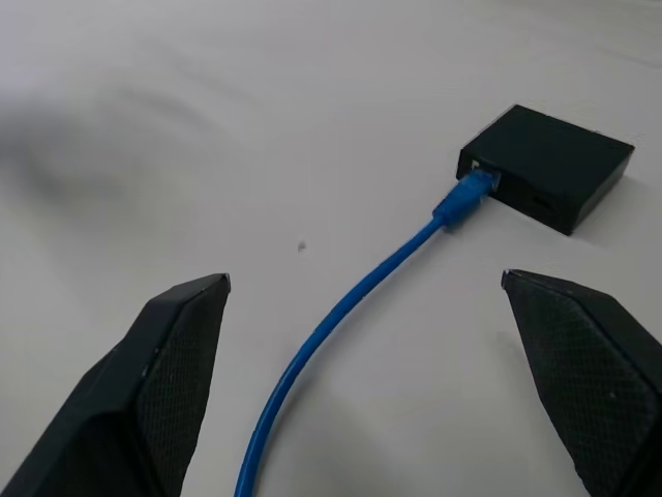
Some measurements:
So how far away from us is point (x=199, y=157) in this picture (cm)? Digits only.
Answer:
22.9
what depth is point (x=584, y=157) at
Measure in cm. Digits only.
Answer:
16.8
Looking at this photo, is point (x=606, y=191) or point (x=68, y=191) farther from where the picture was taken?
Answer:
point (x=68, y=191)
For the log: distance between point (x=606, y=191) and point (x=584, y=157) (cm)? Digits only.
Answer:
1.9
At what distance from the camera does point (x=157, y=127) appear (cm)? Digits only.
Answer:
25.4
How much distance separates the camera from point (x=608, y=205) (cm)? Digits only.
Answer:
17.6
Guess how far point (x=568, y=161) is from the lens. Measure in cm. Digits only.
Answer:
16.8
